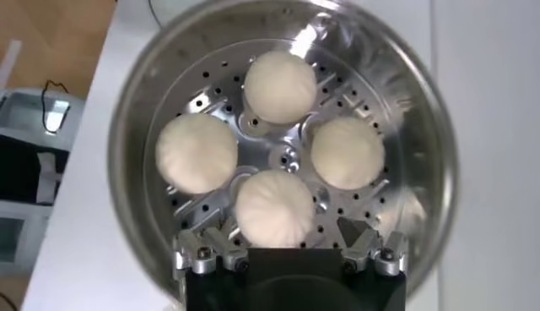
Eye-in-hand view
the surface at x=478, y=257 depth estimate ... 449 millimetres.
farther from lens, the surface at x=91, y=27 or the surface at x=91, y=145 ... The surface at x=91, y=27.
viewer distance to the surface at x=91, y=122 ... 391 millimetres.
